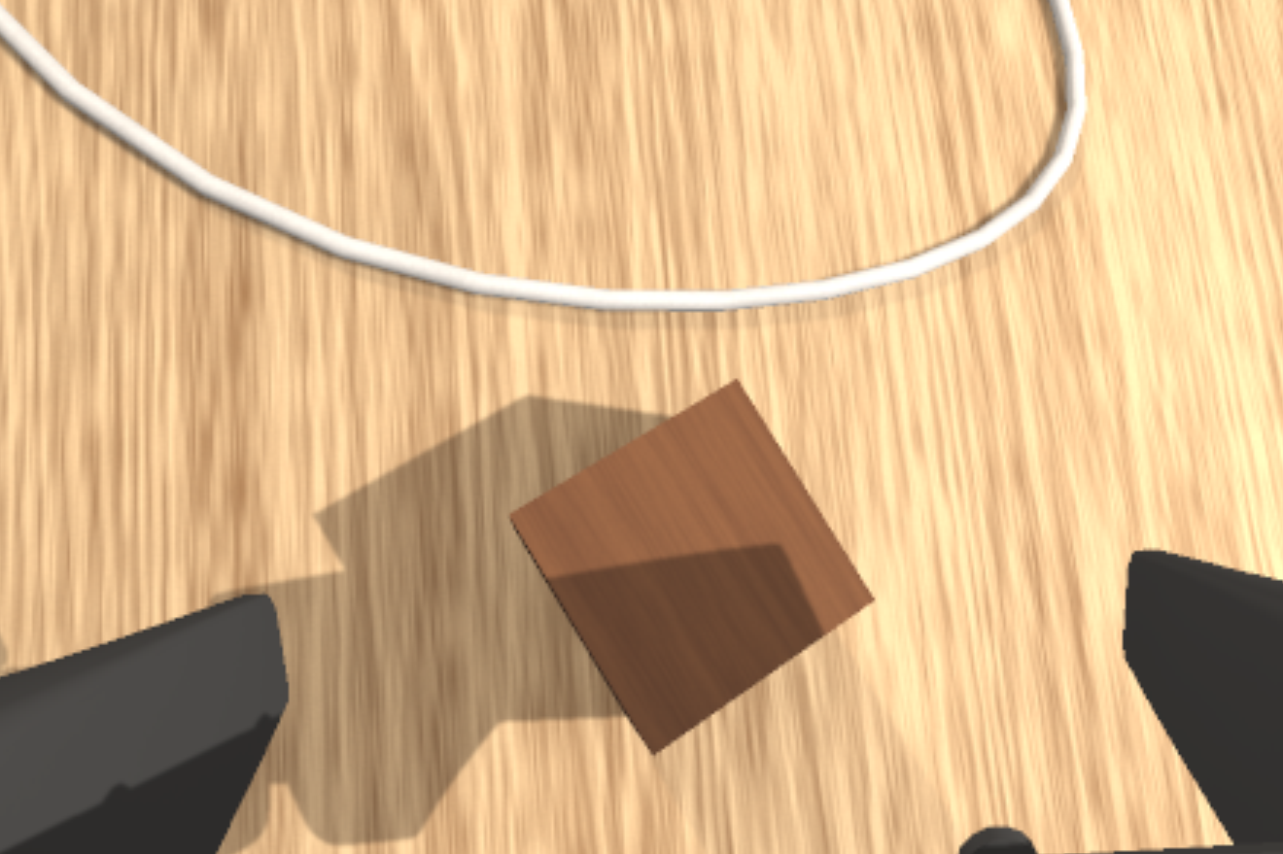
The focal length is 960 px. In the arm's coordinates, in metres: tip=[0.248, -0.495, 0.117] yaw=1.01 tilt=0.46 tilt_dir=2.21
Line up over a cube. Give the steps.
Cube: at (692, 563)
Where the gripper would land: (672, 616)
Offset right in the image ≈ 0.003 m
Offset up in the image ≈ 0.007 m
Image right, in the arm's axes = (cos(yaw), sin(yaw)) = (cos(1.01), sin(1.01)) = (0.532, 0.847)
Image up, in the arm's axes = (-sin(yaw), cos(yaw)) = (-0.847, 0.532)
Move = offset right × image right + offset up × image up = 0.003 × (0.532, 0.847) + 0.007 × (-0.847, 0.532) = (-0.004, 0.006) m
Target = tip + move = (0.248, -0.495) + (-0.004, 0.006) = (0.244, -0.489) m
Distance to move = √((-0.004)² + 0.006²) = 0.007 m
Lined up before moving (within 0.02 m)? 0.007 < 0.02, so yes
